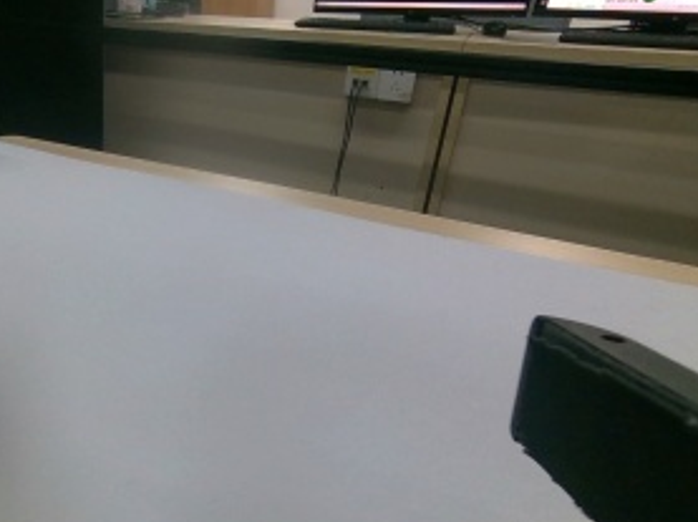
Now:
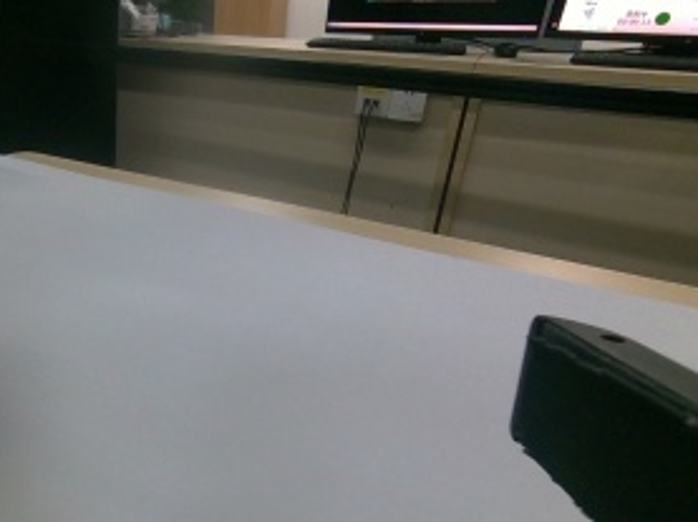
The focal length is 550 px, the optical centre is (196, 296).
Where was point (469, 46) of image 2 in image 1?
[458, 25]
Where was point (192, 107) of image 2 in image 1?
[180, 88]
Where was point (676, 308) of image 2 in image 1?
[669, 287]
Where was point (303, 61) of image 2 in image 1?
[291, 41]
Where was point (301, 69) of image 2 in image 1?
[289, 49]
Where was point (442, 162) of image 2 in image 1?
[431, 143]
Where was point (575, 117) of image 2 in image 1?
[564, 96]
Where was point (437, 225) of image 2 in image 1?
[426, 205]
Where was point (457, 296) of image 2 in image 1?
[452, 277]
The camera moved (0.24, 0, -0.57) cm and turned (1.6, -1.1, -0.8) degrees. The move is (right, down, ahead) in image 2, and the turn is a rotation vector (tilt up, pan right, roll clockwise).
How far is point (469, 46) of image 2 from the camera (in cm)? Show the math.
Match in image 1: (458, 25)
Lens distortion: small
Without the rotation = (458, 25) rotated by (-1.6, 1.1, 0.8) degrees = (471, 45)
Disparity in x = 471 − 469 = 2 px, too small to triangulate
Estimated depth ≈ 151.5 cm
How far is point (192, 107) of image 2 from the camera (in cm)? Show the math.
Match in image 1: (180, 88)
Lens distortion: small
Without the rotation = (180, 88) rotated by (-1.6, 1.1, 0.8) degrees = (193, 105)
Disparity in y = 105 − 107 = -2 px, too small to triangulate
Estimated depth ≈ 165.3 cm
